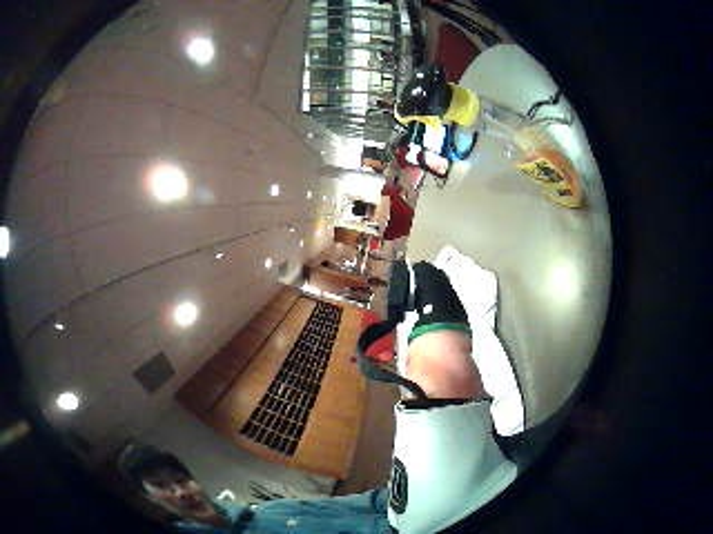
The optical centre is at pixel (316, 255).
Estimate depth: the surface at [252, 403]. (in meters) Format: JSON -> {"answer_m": 2.17}
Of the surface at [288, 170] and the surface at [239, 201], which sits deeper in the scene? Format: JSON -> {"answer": "surface at [288, 170]"}
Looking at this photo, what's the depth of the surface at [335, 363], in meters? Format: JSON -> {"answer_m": 2.90}
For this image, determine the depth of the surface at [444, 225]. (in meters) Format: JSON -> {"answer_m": 0.43}
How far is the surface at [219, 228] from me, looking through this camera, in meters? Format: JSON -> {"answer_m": 2.33}
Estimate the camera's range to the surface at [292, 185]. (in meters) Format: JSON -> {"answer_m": 4.01}
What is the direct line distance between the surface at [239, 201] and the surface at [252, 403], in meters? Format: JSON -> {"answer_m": 3.38}
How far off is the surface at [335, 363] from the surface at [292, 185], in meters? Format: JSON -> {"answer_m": 4.02}
